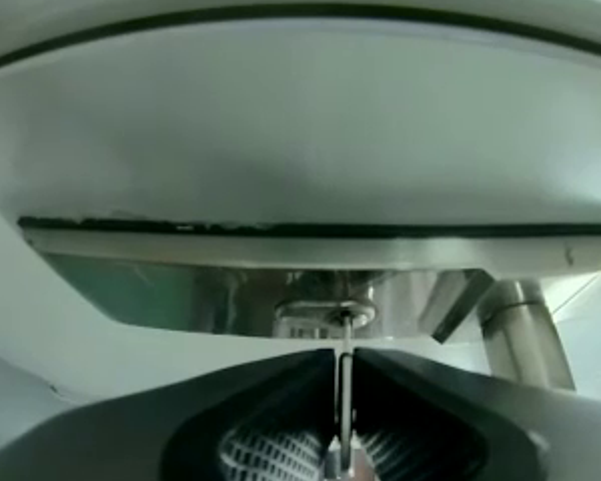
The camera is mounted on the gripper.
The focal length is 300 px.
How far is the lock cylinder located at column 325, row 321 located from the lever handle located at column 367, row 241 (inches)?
1.7 in
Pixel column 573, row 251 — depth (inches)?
2.9 in
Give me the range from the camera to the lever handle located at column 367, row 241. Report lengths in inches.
4.0 in
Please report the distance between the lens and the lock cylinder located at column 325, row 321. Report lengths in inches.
4.9 in
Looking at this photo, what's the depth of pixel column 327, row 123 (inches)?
3.0 in
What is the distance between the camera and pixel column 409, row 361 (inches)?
3.6 in
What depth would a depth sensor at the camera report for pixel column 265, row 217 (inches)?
4.0 in
